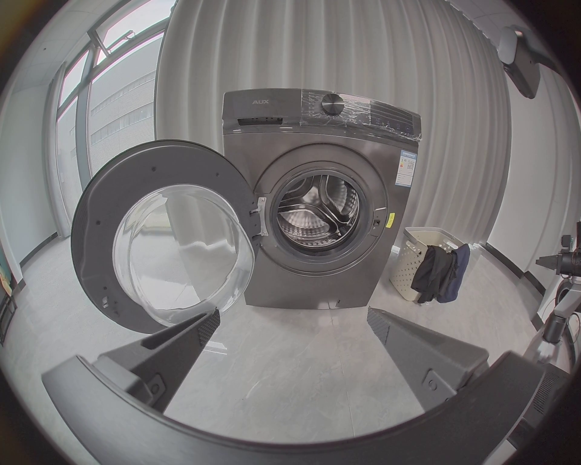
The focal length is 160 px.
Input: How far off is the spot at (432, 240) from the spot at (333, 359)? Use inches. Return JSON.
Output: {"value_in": 36.9}
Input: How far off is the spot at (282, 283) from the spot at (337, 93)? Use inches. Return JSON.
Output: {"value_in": 26.0}
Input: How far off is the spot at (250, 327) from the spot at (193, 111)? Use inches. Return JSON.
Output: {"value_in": 48.2}
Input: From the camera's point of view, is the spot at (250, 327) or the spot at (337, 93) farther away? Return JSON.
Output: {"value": "spot at (250, 327)"}
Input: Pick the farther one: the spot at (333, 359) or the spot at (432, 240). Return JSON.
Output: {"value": "spot at (432, 240)"}
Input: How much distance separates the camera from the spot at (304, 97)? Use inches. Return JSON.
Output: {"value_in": 12.9}
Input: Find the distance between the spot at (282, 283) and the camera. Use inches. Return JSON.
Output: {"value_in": 24.4}
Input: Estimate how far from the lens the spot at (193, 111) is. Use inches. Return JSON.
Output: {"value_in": 28.1}
